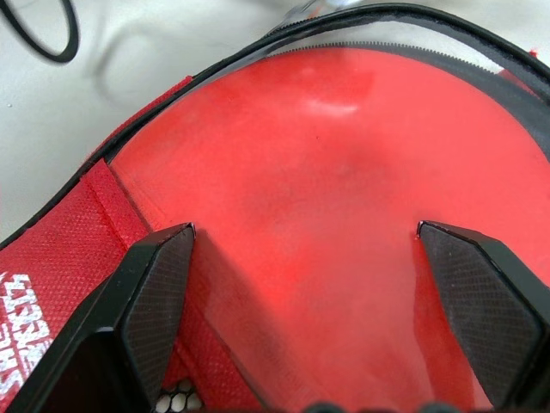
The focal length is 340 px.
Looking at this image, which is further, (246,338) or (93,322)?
(246,338)

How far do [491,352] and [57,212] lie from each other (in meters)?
0.123

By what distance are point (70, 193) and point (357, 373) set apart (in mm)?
104

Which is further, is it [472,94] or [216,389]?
[472,94]

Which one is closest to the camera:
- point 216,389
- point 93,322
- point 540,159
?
point 93,322

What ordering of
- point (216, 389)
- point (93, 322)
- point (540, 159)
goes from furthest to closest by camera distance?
point (540, 159)
point (216, 389)
point (93, 322)

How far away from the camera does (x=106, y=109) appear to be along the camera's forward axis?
16.0 centimetres

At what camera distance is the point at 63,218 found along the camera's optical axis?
105mm

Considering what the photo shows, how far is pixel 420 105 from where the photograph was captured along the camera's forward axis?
124mm

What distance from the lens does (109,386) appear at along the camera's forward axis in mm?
61

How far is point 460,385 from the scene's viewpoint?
3.25 inches

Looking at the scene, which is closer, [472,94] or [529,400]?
[529,400]

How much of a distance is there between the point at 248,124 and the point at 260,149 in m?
0.012

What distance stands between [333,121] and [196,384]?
0.309 ft

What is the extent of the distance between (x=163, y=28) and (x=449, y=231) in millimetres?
180

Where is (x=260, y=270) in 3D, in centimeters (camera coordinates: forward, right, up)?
(10.0, -0.3, -1.9)

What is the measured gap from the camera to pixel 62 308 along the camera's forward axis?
90 millimetres

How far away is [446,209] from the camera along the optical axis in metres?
0.107

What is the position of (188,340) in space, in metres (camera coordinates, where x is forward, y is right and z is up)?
(0.086, -0.021, -0.034)

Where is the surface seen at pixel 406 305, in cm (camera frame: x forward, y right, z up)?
(9.4, 3.8, -2.7)

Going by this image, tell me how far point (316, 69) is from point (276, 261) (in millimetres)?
80

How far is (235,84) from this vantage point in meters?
0.134

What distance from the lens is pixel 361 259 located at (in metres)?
0.101
